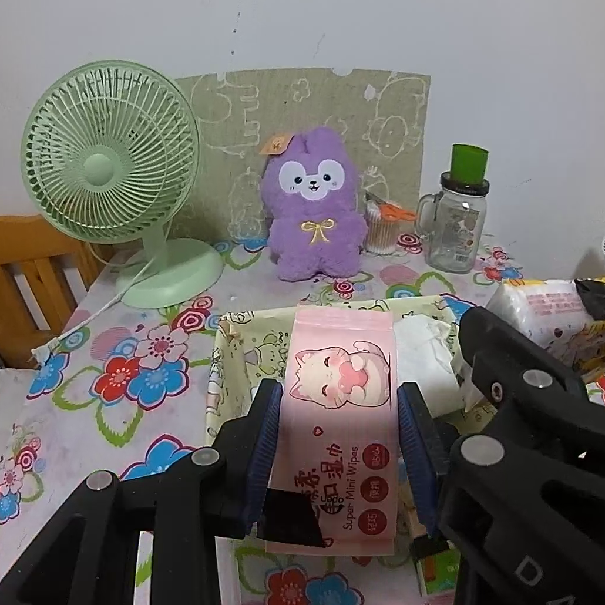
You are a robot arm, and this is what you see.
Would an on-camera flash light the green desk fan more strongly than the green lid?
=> yes
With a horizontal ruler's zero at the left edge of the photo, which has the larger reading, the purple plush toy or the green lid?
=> the green lid
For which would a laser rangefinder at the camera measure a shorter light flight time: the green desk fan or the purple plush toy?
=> the green desk fan
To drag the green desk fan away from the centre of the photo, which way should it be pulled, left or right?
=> left
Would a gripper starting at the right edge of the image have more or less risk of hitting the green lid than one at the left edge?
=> more
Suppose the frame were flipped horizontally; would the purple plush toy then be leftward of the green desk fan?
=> yes
